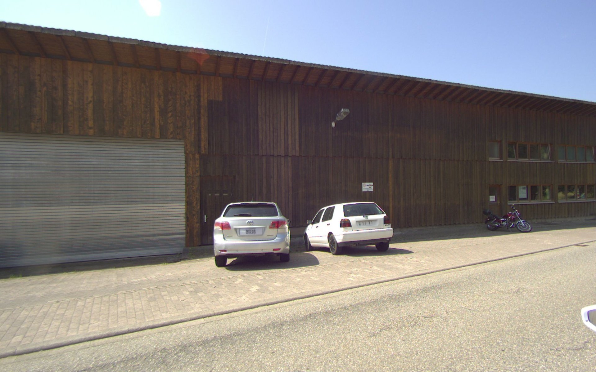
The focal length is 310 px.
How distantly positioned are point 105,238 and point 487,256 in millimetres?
12212

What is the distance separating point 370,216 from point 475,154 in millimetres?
11873

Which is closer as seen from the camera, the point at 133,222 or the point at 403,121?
the point at 133,222

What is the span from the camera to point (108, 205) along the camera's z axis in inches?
435

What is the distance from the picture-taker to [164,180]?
38.3ft

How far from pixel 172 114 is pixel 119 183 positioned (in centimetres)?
310

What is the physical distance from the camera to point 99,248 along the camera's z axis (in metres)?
10.9

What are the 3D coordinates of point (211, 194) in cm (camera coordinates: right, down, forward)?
(-351, 24, 1208)

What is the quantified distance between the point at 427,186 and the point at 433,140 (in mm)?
2316

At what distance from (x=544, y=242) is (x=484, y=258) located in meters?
3.98

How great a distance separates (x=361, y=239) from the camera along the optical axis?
7985 millimetres

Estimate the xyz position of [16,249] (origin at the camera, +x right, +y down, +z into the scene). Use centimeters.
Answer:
(-942, 195, 1016)

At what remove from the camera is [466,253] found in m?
7.97

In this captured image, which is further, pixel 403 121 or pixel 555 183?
pixel 555 183

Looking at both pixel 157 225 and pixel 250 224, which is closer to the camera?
pixel 250 224

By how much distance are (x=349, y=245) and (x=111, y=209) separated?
28.3 ft

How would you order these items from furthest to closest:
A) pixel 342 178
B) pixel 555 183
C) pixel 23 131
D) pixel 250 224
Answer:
pixel 555 183, pixel 342 178, pixel 23 131, pixel 250 224

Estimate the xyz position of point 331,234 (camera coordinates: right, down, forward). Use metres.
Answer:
(0.84, 1.19, 8.20)

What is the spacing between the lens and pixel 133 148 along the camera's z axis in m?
11.3

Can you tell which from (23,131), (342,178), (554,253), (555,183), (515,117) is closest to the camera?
(554,253)

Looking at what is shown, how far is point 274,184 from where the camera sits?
12837 mm

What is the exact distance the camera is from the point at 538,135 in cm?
1856

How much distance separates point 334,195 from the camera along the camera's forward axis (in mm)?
13815
